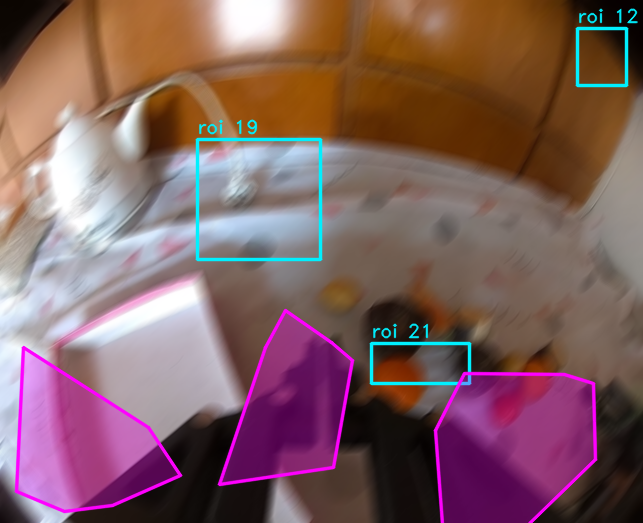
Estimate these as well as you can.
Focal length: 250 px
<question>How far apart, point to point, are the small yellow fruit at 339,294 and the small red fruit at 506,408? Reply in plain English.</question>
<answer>It's about 0.175 m.</answer>
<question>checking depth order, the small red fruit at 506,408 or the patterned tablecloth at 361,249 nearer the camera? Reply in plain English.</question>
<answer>Pretty sure it's the small red fruit.</answer>
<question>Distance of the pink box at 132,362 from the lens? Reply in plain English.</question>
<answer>Around 0.156 m.</answer>
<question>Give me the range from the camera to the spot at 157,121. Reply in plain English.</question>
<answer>I'd estimate 0.255 m.</answer>
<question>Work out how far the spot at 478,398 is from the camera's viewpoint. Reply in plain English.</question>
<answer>That's 0.161 m.</answer>
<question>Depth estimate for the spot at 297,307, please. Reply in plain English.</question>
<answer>That's 0.200 m.</answer>
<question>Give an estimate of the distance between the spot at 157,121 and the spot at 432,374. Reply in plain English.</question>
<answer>About 0.466 m.</answer>
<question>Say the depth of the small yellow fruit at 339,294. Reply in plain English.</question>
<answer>Estimated at 0.193 m.</answer>
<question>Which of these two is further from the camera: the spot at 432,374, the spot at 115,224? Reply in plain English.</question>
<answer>The spot at 115,224, it's more distant.</answer>
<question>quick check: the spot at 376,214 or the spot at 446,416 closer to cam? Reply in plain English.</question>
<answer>The spot at 446,416 is the nearer one.</answer>
